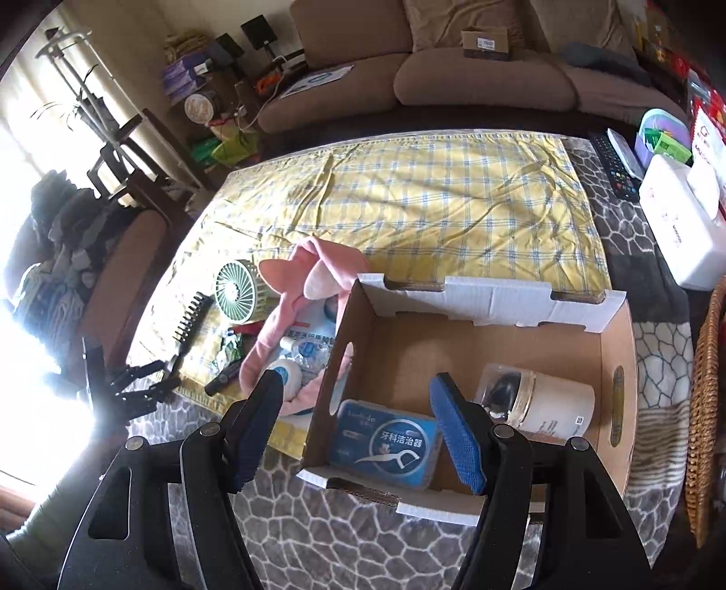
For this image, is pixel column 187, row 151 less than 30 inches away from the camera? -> No.
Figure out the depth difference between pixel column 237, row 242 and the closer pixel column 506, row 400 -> Taking pixel column 506, row 400 as the reference, pixel column 237, row 242 is farther away by 10.6 inches.
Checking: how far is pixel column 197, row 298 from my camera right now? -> The camera is separated from pixel column 197, row 298 by 15.8 inches.
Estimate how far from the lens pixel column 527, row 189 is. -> Pixel column 527, row 189 has a depth from the camera of 12.0 inches.
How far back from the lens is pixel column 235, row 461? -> From the viewpoint of this photo, pixel column 235, row 461 is 2.6 inches away.
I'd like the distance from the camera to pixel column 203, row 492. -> Pixel column 203, row 492 sits 1.9 inches from the camera.
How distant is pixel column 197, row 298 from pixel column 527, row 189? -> The distance separating pixel column 527, row 189 and pixel column 197, row 298 is roughly 20.5 inches.
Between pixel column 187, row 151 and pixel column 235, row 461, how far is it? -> The estimated distance from pixel column 187, row 151 to pixel column 235, row 461 is 62.5 inches.
